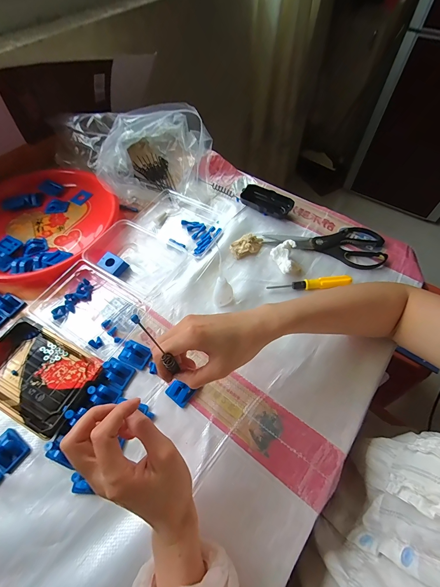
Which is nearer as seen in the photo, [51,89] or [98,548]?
[98,548]

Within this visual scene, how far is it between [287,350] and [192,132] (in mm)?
504

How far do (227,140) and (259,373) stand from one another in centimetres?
159.0

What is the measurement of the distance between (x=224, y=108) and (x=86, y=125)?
3.691 feet

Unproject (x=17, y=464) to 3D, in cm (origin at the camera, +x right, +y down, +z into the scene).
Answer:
(-25.7, 21.7, 34.4)

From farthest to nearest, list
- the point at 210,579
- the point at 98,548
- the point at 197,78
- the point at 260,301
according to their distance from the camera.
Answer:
the point at 197,78 → the point at 260,301 → the point at 98,548 → the point at 210,579

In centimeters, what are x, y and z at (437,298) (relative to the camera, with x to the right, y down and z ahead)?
(28.9, 0.7, 36.0)

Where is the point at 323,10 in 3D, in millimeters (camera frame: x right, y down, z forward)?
(422, -1152, 1105)

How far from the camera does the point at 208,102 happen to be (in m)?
1.42

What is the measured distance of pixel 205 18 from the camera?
1.11 metres

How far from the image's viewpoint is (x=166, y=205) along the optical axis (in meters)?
0.59

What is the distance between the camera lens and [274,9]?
3.296ft

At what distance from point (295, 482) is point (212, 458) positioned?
4.07 inches

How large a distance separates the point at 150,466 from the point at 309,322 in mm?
231

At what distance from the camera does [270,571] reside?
0.943 feet

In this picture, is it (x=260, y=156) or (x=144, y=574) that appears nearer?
(x=144, y=574)

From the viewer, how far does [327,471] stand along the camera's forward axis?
33.4 cm

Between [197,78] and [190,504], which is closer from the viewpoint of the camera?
[190,504]

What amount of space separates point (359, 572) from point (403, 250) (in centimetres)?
49.1

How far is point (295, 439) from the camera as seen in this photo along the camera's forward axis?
1.148 ft

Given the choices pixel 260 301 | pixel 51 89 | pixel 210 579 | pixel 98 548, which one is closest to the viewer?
pixel 210 579

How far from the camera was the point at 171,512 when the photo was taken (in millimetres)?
245

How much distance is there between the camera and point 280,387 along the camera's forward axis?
0.39 metres
